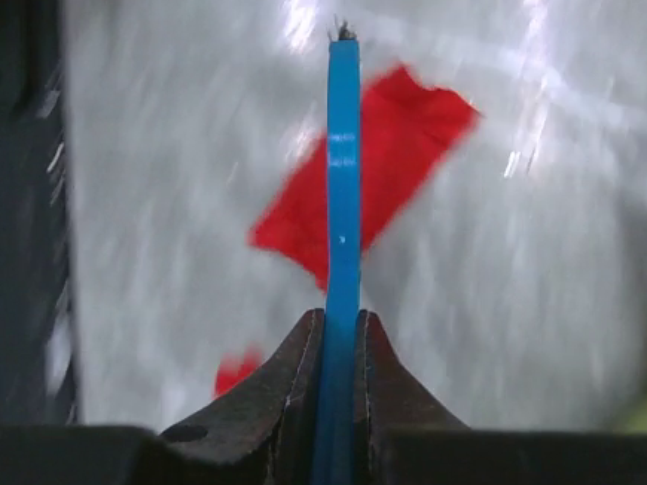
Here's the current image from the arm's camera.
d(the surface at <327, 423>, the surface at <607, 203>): 18.4 centimeters
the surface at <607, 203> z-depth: 23.5 centimeters
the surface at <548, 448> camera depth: 3.2 centimeters
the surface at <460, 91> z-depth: 24.6 centimeters
